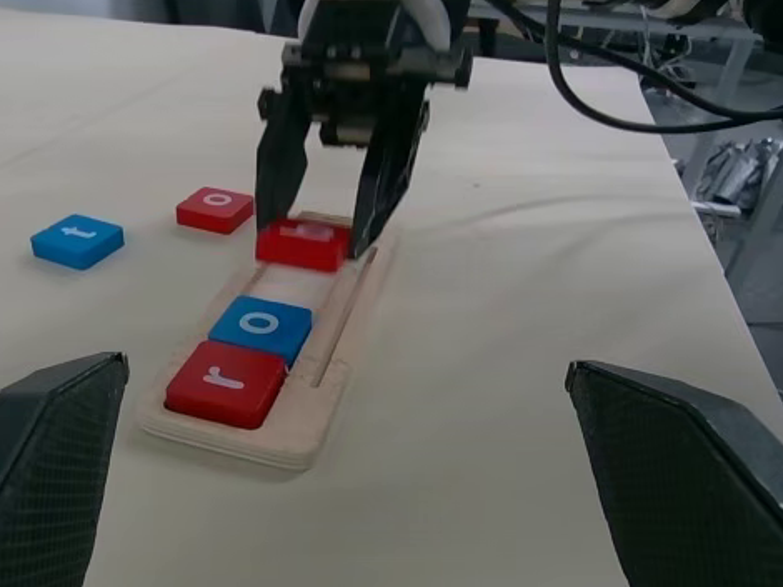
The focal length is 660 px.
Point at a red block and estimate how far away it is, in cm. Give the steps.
Position in the image: (227, 384)
Opposite edges: (179, 372), (275, 395)
Span in the image = sqrt((275 - 179)^2 + (395 - 372)^2) = 99 px
Real span ≈ 3.4 cm
Distance from the camera = focal length * real span / span in the image = 660 * 3.4 / 99 = 22.7 cm
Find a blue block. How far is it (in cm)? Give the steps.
Position in the image: (79, 242)
Opposite edges: (43, 231), (112, 251)
Span in the image = sqrt((112 - 43)^2 + (251 - 231)^2) = 72 px
Real span ≈ 3.5 cm
Distance from the camera = focal length * real span / span in the image = 660 * 3.5 / 72 = 32.1 cm
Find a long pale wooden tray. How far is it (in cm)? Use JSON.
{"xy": [290, 436], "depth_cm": 21.2}
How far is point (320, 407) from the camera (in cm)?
22.5
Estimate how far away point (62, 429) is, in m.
0.077
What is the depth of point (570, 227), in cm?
36.8
